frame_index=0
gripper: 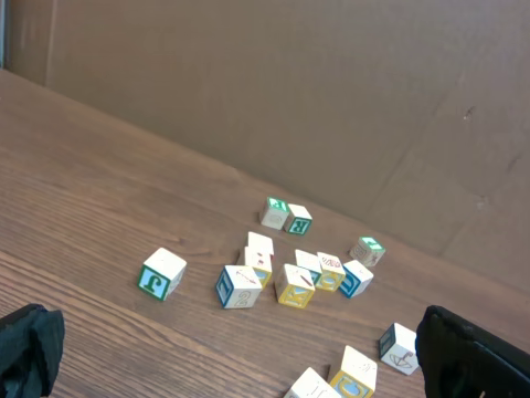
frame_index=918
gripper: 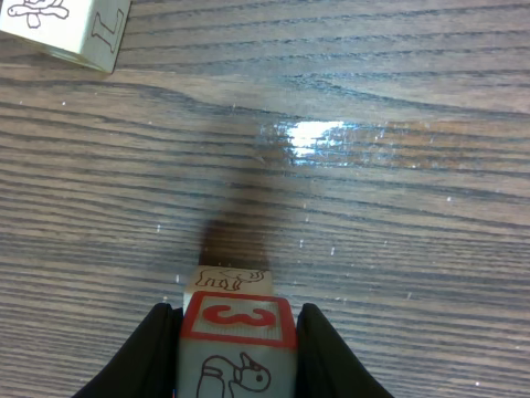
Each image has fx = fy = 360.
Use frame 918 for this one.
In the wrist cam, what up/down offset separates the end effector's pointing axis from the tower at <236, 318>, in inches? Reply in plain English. Target offset 0.2 inches up.
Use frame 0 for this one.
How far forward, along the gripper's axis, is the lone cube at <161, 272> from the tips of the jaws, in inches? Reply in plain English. I'd say 7.0 inches.
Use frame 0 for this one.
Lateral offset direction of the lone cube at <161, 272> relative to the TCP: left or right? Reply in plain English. My answer: left.
